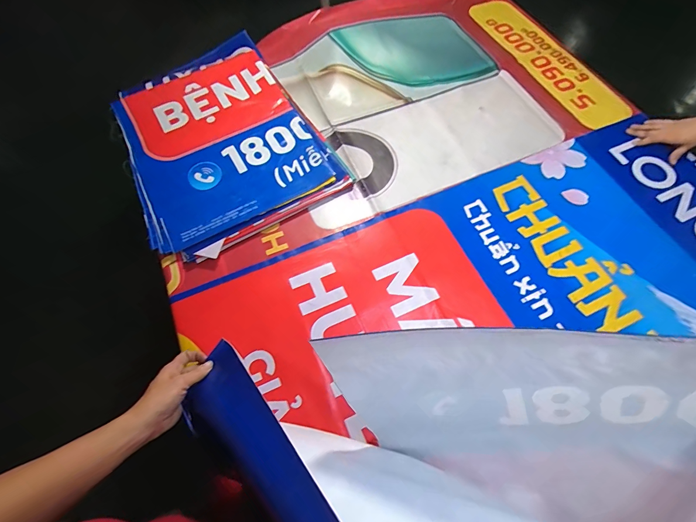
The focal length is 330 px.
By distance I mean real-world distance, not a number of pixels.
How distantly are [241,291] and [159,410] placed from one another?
0.286 meters

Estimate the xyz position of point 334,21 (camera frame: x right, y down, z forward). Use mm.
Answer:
(-42, -746, 1035)

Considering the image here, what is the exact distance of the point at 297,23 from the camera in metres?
1.013

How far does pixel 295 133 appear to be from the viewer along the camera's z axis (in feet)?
2.714

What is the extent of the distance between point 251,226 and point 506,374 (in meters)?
0.549

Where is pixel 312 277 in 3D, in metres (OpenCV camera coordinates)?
(-0.071, 0.033, 0.669)

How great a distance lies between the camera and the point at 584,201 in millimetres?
750

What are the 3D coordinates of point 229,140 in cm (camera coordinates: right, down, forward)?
(-29.3, -29.8, 81.8)

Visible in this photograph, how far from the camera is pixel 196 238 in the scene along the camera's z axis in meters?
0.692

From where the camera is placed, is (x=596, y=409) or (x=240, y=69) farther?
(x=240, y=69)

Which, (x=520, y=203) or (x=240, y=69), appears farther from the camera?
(x=240, y=69)

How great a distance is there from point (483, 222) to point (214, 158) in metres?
0.640

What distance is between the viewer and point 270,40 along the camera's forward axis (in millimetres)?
989

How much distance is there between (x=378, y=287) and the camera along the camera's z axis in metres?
0.664

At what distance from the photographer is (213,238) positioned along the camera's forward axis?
0.694 m

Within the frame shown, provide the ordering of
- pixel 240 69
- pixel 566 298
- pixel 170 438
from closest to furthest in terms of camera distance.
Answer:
pixel 170 438 → pixel 566 298 → pixel 240 69

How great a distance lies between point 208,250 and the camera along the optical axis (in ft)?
2.233

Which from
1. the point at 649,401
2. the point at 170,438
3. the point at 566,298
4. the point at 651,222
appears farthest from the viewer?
the point at 651,222

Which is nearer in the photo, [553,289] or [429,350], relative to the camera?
[429,350]

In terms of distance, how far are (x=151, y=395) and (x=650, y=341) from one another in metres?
0.523

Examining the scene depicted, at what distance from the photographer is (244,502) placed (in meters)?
0.482

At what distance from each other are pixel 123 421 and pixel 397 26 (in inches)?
44.84

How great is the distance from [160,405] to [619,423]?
0.549 metres
